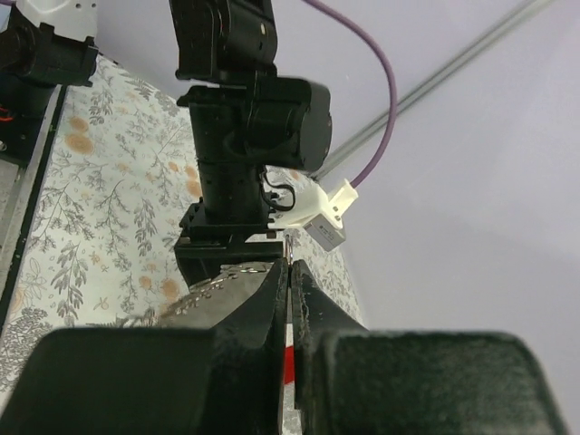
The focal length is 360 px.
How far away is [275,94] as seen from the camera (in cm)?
26.3

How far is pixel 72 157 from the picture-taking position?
50.3cm

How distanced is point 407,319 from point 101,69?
0.821 metres

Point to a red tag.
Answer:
(288, 363)

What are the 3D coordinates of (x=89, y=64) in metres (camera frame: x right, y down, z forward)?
(-0.253, -0.195, 0.435)

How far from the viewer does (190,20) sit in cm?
26.5

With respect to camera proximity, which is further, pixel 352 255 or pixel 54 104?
pixel 352 255

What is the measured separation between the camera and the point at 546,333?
0.638 m

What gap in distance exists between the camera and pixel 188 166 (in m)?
0.688

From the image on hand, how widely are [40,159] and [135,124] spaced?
203 millimetres

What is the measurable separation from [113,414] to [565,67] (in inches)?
39.05

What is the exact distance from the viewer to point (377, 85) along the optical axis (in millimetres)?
940

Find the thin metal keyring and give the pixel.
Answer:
(287, 247)

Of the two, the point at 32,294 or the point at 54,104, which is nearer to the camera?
the point at 32,294

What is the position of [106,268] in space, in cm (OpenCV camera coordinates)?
(-23.9, 6.0, 45.2)

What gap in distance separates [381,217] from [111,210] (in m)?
0.670

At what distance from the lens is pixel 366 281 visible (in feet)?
3.036

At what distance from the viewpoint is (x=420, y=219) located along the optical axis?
873 mm

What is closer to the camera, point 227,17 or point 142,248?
point 227,17
